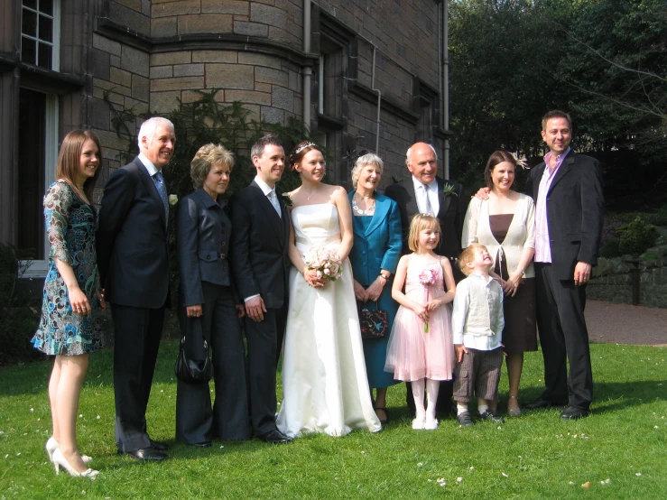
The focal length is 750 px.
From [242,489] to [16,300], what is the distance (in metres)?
5.39

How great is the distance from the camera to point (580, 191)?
6238 millimetres

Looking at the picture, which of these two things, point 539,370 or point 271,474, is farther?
point 539,370

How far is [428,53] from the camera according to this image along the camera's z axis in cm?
1930

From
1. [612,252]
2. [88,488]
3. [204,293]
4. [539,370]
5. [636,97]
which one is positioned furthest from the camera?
[636,97]

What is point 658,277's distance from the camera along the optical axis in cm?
1972

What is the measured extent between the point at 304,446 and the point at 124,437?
120 centimetres

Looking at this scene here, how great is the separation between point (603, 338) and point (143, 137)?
10484 millimetres

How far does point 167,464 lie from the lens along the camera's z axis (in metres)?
4.68

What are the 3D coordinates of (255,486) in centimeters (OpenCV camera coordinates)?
(-44, 134, 426)

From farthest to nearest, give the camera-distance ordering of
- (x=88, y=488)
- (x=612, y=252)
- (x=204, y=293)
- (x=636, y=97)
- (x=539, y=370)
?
(x=636, y=97) > (x=612, y=252) > (x=539, y=370) > (x=204, y=293) > (x=88, y=488)

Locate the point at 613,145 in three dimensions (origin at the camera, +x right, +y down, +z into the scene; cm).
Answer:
(1183, -441, 3191)

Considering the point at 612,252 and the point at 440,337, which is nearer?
the point at 440,337

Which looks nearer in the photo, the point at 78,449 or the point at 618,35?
the point at 78,449

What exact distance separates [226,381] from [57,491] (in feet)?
4.87

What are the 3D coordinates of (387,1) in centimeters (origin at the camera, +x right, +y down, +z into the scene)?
(118, -542, 1644)

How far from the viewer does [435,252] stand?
21.0 feet

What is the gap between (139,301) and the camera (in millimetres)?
4758

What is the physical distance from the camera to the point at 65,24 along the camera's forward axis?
9.58 metres

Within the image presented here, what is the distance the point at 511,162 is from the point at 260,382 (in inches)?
110

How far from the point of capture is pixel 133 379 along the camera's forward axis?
4812 millimetres

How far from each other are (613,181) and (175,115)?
25395 mm

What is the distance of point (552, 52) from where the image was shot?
31234mm
